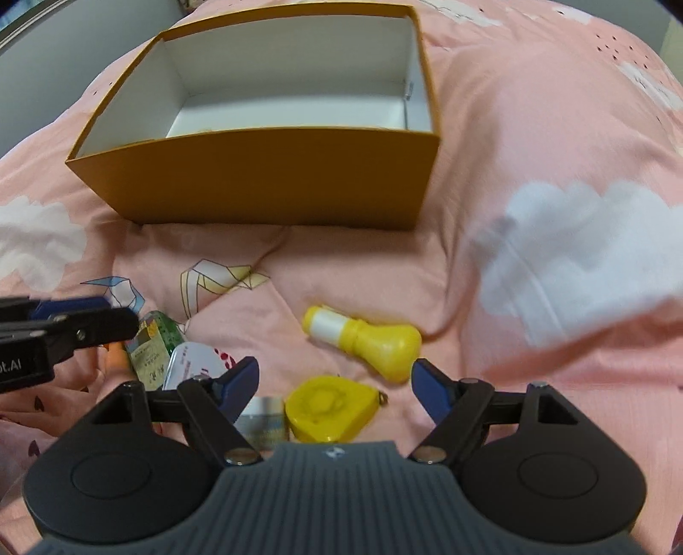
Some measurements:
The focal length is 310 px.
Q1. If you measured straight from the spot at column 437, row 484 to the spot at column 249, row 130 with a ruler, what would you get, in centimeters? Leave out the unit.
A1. 18.9

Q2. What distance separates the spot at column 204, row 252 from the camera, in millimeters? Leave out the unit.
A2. 262

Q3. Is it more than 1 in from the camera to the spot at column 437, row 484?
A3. yes

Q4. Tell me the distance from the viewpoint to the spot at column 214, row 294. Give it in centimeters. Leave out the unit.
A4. 25.5

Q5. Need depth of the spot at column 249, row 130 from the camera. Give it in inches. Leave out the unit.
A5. 6.6

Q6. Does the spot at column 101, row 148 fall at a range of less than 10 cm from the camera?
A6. no

